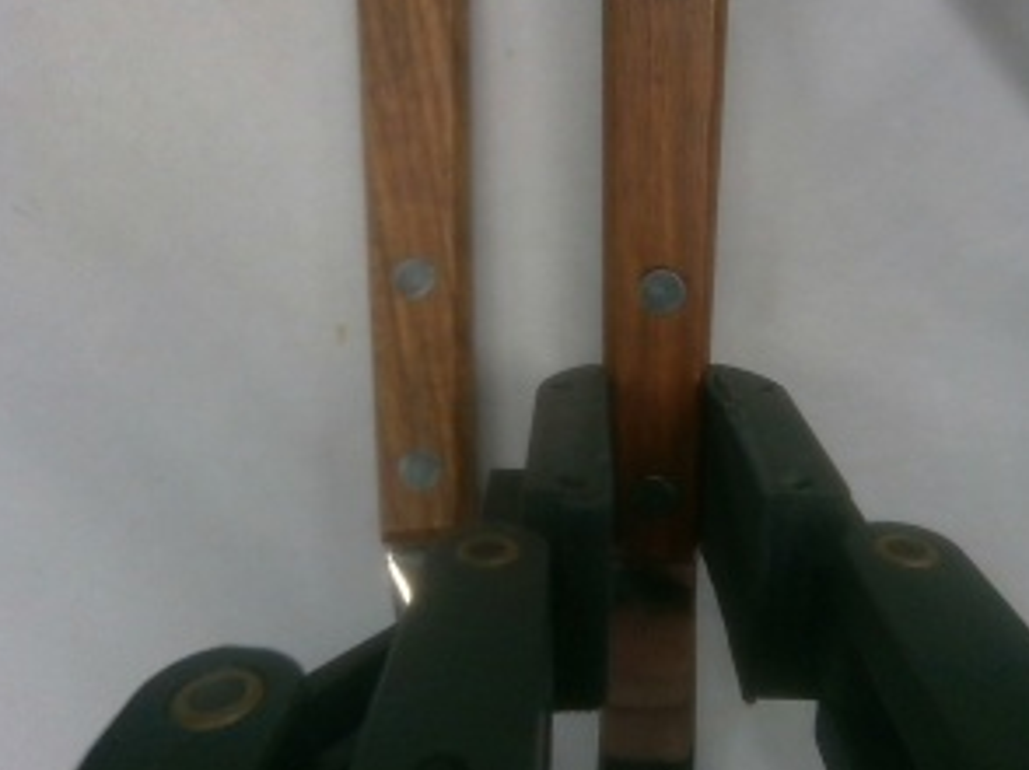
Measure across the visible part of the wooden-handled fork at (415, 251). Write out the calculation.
Real size: about 1.4 cm
Edges: (368, 252), (466, 250)
Size in the image = sqrt((466 - 368)^2 + (252 - 250)^2) = 98 px
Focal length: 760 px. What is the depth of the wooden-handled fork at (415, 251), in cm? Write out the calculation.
Depth = focal length * real size / size in the image = 760 * 1.4 / 98 = 10.9 cm
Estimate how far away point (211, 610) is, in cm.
12.3
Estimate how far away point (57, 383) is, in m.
0.121
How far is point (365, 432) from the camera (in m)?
0.122
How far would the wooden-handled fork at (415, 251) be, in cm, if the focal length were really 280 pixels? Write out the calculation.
Depth = focal length * real size / size in the image = 280 * 1.4 / 98 = 4.0 cm
